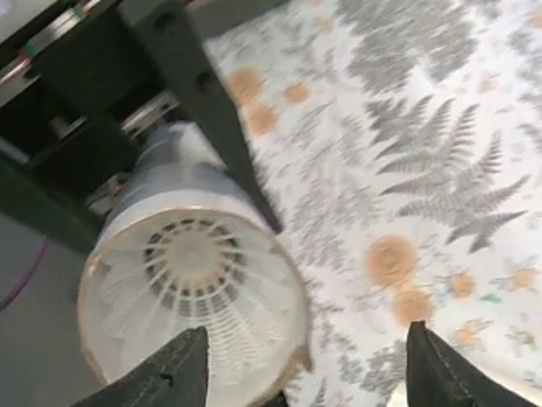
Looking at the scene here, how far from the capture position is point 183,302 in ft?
0.65

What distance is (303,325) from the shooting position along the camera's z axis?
0.620 feet

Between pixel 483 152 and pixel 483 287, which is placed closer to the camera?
pixel 483 287

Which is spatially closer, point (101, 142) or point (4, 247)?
point (101, 142)

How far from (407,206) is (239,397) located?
0.33 m

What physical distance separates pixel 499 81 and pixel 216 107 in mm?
306

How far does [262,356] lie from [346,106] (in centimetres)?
38.3

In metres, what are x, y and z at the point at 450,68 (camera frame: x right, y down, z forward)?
(0.146, -0.109, 0.525)

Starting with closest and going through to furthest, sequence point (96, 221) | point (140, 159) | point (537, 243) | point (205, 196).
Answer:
point (205, 196), point (96, 221), point (140, 159), point (537, 243)

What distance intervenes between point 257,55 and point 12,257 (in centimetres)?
30.2

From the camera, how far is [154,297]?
0.640ft

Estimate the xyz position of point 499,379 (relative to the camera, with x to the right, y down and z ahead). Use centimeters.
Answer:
(15.7, 12.0, 42.5)

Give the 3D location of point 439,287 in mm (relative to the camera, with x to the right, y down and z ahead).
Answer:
(125, 62, 470)

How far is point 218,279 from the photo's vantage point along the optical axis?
196mm

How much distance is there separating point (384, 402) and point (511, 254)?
142 millimetres

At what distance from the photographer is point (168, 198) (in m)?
0.19

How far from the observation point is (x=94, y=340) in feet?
0.59

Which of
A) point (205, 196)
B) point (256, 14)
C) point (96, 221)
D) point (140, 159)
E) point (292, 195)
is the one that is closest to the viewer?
point (205, 196)

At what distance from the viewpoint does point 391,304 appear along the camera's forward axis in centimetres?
47.9

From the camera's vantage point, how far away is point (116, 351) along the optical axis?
0.19 meters

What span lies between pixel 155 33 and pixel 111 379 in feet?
0.44

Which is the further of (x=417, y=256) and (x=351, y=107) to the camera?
(x=351, y=107)

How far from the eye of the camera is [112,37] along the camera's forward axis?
0.861 ft
